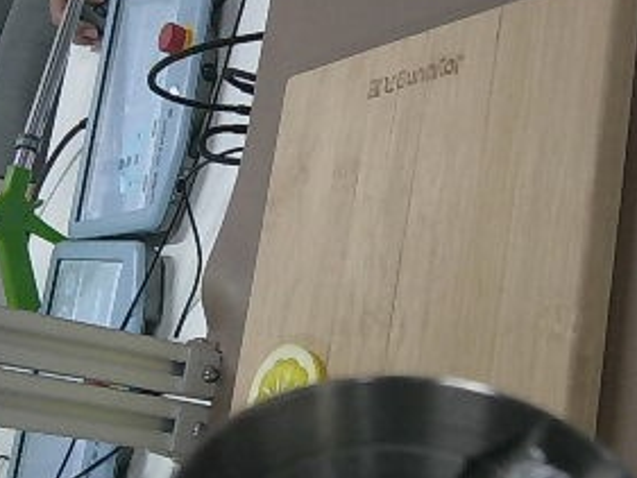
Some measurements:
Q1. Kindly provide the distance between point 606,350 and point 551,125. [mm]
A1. Just about 92 mm.

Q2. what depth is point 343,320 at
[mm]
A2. Looks like 505 mm.

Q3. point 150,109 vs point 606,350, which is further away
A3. Farther: point 150,109

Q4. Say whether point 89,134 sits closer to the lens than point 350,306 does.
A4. No

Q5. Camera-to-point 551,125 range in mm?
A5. Around 423 mm.

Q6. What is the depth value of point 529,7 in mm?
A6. It's about 450 mm away.

